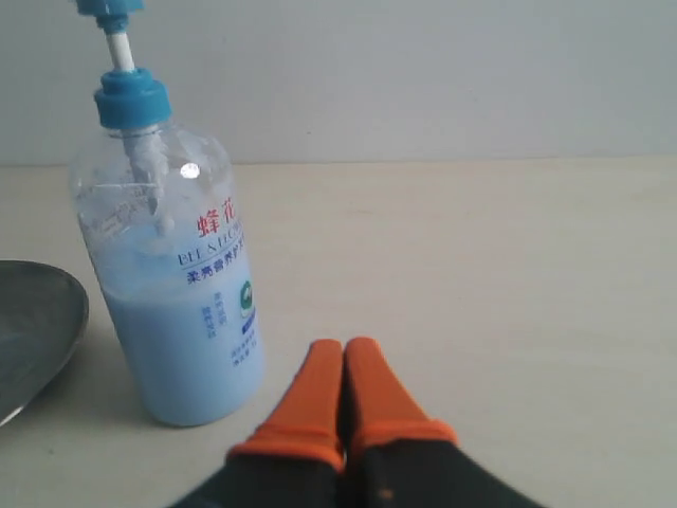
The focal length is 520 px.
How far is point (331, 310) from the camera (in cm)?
43.6
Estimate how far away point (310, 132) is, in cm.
68.2
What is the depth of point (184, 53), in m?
0.64
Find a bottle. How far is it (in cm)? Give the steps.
Pixel: (175, 286)
Edges: (79, 223), (233, 194)
Apparent span = √((233 - 79)² + (223 - 194)²) = 157 px
Physical span ≈ 8.2 cm
Distance = focal length × physical span / apparent span = 520 × 8.2 / 157 = 27.2 cm
